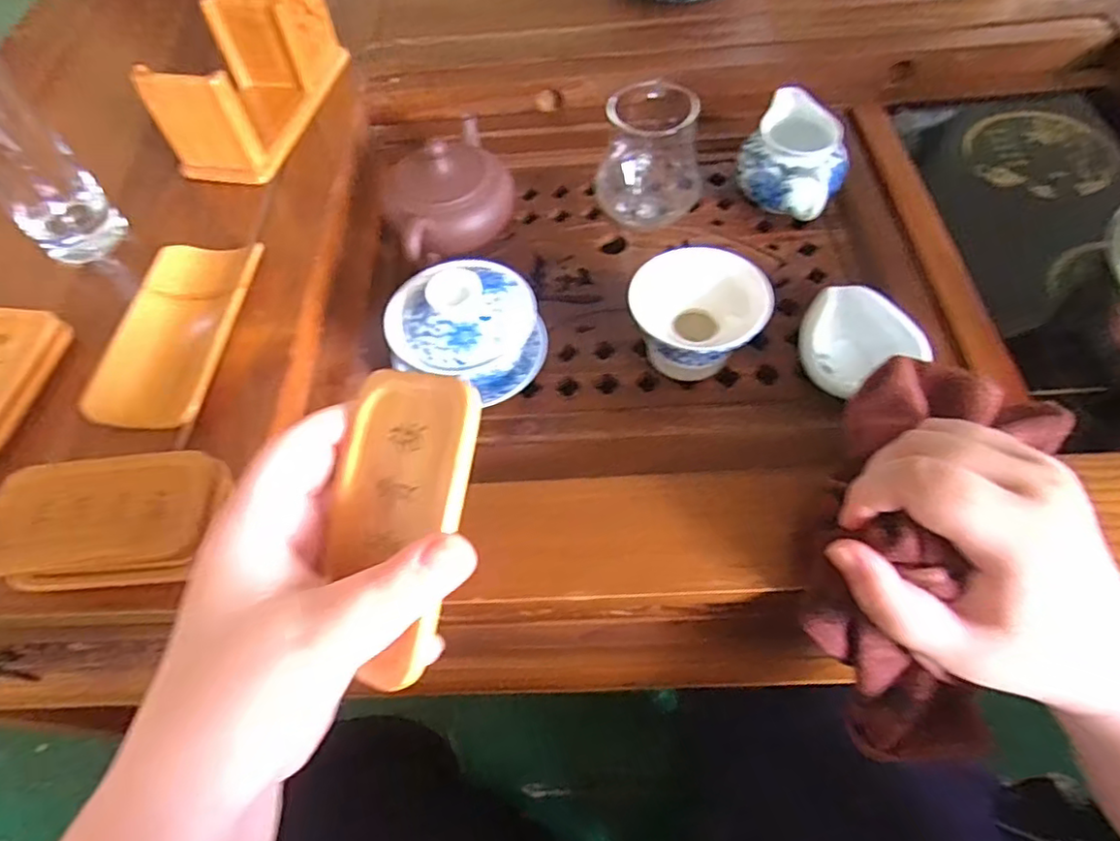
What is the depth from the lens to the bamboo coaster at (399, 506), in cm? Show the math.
Edge pixels: (428, 374), (360, 683)
Real size across the view ≈ 11.3 cm
Apparent size = √((428 - 360)² + (683 - 374)²) = 316 px
Focal length ≈ 620 px
Distance = focal length × real size / apparent size = 620 × 11.3 / 316 = 22.2 cm
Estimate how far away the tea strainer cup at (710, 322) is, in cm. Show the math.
Edge pixels: (627, 304), (775, 304)
Real size across the view ≈ 9.8 cm
Apparent size = 775 - 627 = 148 px
Distance = focal length × real size / apparent size = 620 × 9.8 / 148 = 41.1 cm
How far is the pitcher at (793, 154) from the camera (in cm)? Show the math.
Edge pixels: (827, 109), (763, 210)
Real size across the view ≈ 9.4 cm
Apparent size = √((827 - 763)² + (210 - 109)²) = 120 px
Distance = focal length × real size / apparent size = 620 × 9.4 / 120 = 48.6 cm
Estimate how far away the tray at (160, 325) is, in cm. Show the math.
Edge pixels: (83, 417), (262, 245)
Real size across the view ≈ 16.5 cm
Apparent size = √((262 - 83)² + (417 - 245)²) = 248 px
Distance = focal length × real size / apparent size = 620 × 16.5 / 248 = 41.2 cm
